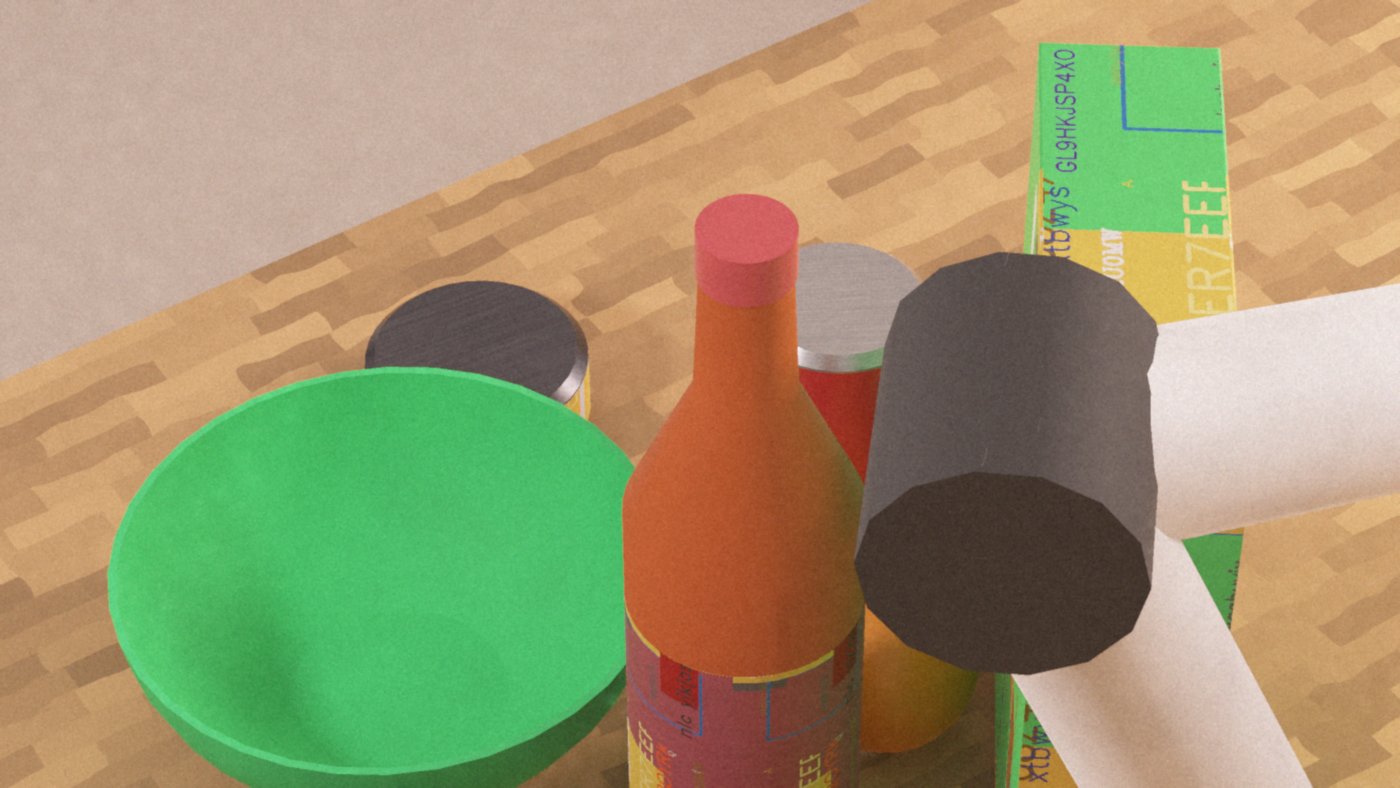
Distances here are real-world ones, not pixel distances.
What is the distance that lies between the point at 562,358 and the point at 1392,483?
618mm

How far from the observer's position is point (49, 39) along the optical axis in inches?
109.01

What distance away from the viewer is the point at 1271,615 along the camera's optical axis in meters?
1.384

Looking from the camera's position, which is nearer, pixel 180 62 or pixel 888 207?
pixel 888 207

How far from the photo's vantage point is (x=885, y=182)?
1556 mm

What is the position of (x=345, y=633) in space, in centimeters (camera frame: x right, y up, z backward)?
(-12.8, -8.7, -137.5)

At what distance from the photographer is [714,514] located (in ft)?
3.712

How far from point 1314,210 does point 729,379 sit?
50.2 centimetres

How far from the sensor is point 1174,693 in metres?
0.823

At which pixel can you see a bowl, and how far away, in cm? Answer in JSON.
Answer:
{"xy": [379, 583], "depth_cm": 138.8}

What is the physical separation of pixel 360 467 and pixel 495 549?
58mm

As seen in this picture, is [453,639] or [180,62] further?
[180,62]

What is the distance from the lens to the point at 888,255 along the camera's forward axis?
1.343m

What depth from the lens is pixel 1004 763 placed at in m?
1.247

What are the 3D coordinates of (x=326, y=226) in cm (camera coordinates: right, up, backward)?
(-25.8, 11.6, -262.1)

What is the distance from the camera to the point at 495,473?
1.384 m

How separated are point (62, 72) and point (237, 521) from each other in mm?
1429

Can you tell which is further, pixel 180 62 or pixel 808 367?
pixel 180 62
